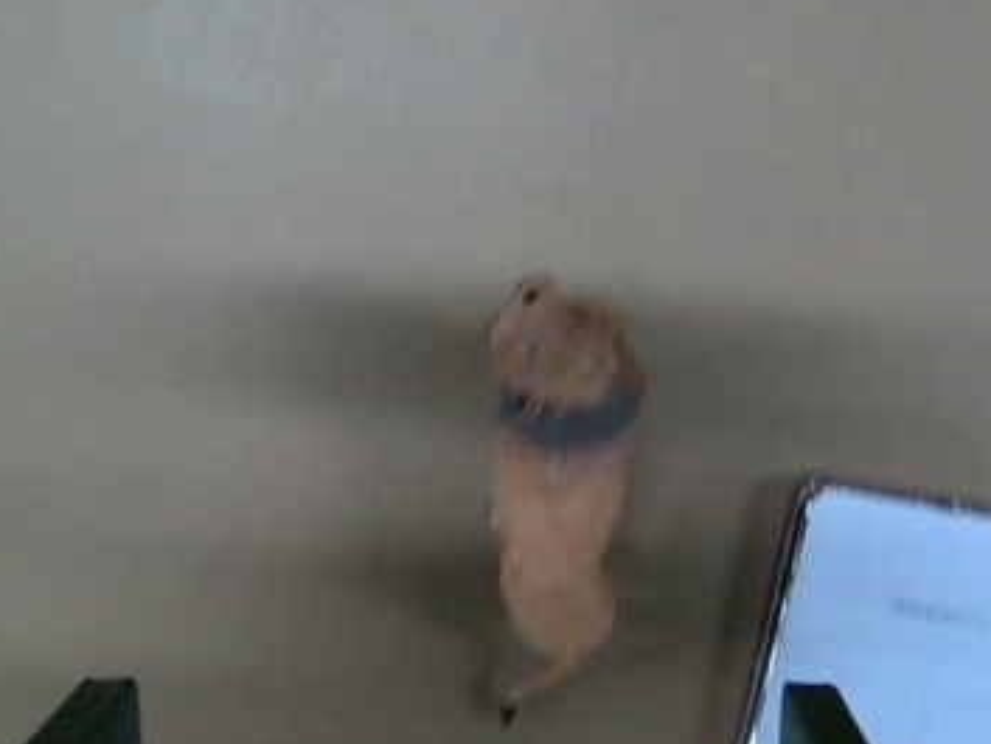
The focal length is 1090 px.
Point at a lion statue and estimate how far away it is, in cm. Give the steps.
Location: (557, 489)
Edge pixels: (494, 491), (626, 489)
Span in the image = √((626 − 494)² + (491 − 489)²) = 132 px
Real span ≈ 3.0 cm
Depth = focal length × real span ÷ span in the image = 1090 × 3.0 ÷ 132 = 24.8 cm
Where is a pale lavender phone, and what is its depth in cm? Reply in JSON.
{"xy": [913, 652], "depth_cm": 29.9}
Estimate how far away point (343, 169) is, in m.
0.284
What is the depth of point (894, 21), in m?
0.288
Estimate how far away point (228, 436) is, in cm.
29.0
